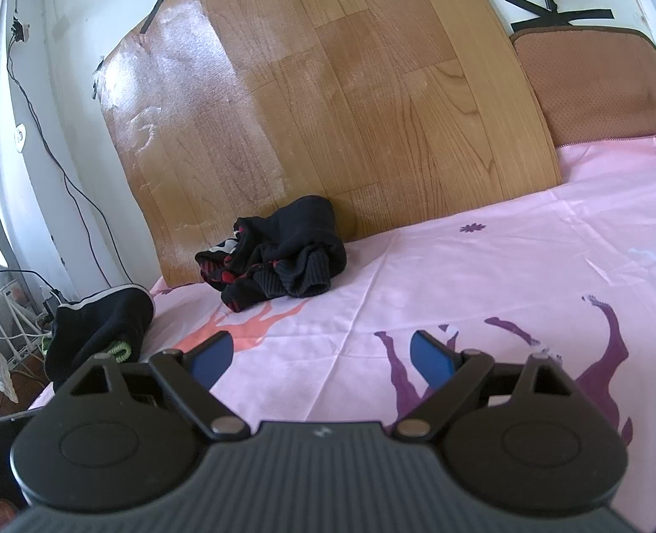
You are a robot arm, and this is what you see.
1. Need to know how much deeper the surface at column 359, row 287 is than the surface at column 336, row 464.
around 29.7 centimeters
2. Depth-wise, which is further back, the pink sheet at column 475, row 277 or the surface at column 341, row 220?
the surface at column 341, row 220
3. I'd like the distance from the camera to the surface at column 387, row 491.
around 4.0 centimeters
4. Estimate the camera's range to the surface at column 502, row 289.
around 23.6 centimeters
5. From where the camera stands, is the surface at column 247, row 389 or the surface at column 271, row 330 closer?
the surface at column 247, row 389
